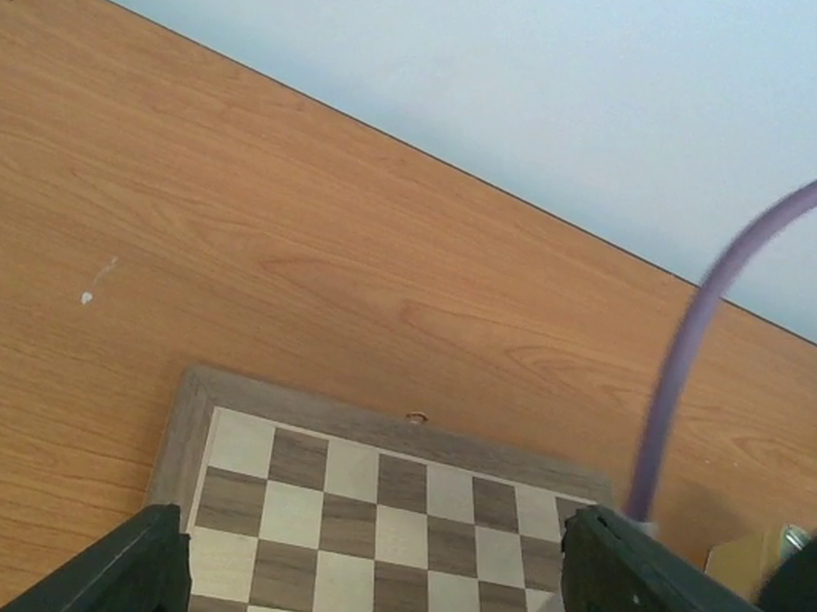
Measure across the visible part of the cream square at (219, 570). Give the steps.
Actual size ≈ 2.8 cm
Endpoints: (215, 597), (225, 532)
Apparent size = √((225 − 215)² + (597 − 532)²) = 66 px
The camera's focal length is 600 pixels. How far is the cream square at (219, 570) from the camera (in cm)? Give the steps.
Depth = focal length × actual size ÷ apparent size = 600 × 2.8 ÷ 66 = 25.5 cm
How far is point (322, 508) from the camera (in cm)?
30.7
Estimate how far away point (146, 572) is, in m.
0.08
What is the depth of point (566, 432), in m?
0.45
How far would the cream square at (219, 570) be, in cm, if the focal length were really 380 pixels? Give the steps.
Depth = focal length × actual size ÷ apparent size = 380 × 2.8 ÷ 66 = 16.1 cm
